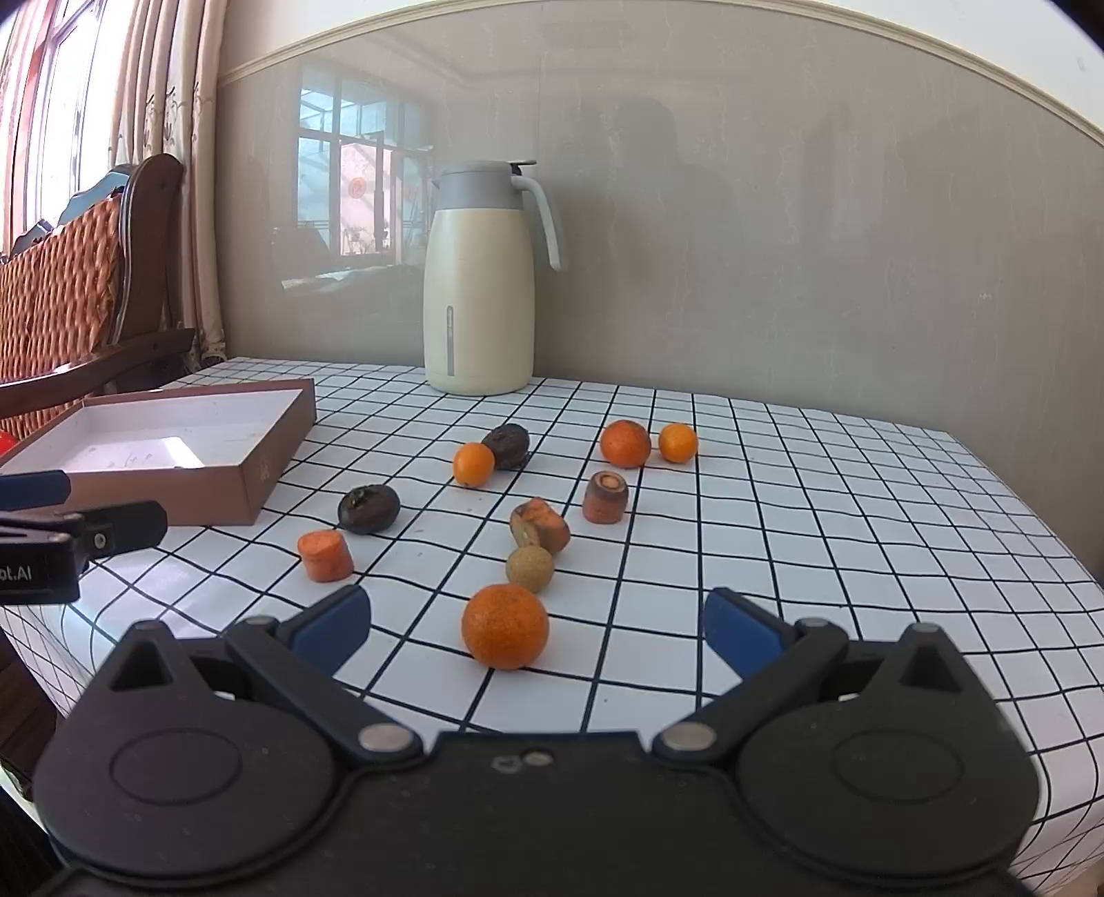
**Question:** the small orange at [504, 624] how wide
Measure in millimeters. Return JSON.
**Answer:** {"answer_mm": 38}

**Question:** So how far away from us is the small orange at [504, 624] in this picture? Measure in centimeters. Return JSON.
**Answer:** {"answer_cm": 21.4}

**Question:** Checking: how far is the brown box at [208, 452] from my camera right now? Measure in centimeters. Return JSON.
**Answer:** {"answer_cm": 42.4}

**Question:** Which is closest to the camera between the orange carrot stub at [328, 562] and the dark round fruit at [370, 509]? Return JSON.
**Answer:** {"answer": "orange carrot stub"}

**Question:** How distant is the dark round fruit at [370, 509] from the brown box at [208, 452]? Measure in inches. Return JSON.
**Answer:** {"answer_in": 9.4}

